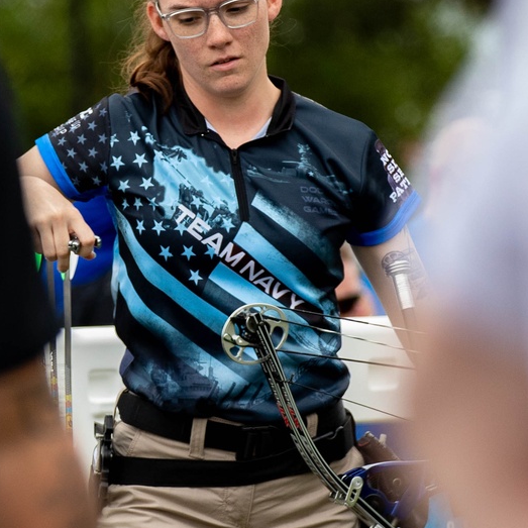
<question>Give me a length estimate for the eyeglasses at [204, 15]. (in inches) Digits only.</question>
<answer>5.5</answer>
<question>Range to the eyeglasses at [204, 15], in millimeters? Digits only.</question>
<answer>4063</answer>
